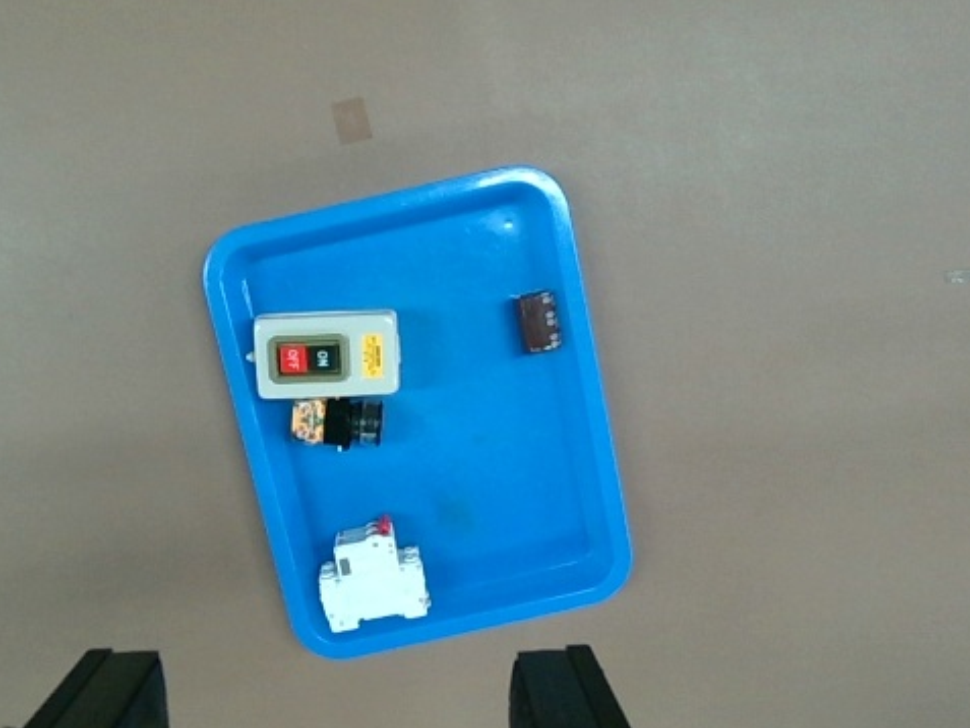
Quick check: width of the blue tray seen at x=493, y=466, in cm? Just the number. 26
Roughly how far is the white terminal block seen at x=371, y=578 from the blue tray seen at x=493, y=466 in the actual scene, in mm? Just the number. 127
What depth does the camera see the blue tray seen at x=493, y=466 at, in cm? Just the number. 61
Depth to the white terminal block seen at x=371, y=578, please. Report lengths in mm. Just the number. 588
